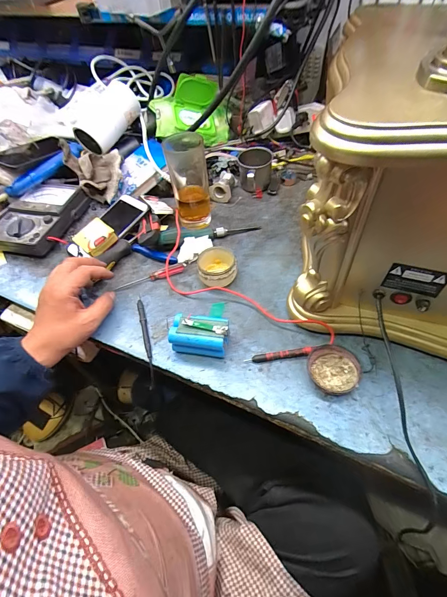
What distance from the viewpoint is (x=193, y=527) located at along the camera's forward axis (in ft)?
1.335

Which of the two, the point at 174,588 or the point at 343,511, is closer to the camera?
the point at 174,588

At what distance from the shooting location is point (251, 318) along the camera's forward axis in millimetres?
458

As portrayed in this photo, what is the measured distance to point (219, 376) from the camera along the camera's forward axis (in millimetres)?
406

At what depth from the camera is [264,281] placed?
0.505m

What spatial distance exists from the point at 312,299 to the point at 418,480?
22.0cm

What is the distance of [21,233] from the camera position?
1.802 feet

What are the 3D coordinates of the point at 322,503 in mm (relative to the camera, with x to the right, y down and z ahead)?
(129, 265, 403)

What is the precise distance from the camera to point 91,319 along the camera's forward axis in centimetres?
42.8

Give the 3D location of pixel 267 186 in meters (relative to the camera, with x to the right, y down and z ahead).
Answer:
(0.093, -0.237, 0.663)

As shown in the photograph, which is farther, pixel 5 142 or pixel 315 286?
pixel 5 142

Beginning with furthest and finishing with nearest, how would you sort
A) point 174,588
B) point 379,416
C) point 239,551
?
point 239,551, point 379,416, point 174,588

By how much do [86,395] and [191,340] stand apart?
0.880 metres

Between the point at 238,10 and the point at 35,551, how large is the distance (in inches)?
28.57

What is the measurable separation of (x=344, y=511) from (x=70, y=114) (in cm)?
95.9

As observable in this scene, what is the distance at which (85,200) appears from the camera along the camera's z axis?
64.8cm

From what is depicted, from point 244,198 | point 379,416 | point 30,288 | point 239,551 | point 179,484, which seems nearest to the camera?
point 379,416

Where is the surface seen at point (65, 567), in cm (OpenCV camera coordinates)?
(-11.3, 19.2, 22.3)

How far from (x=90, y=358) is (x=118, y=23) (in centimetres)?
60.0

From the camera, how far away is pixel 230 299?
48.2cm

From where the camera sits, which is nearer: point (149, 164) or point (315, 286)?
point (315, 286)

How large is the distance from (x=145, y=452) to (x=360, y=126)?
0.597 m

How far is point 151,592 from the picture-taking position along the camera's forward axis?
0.249 metres
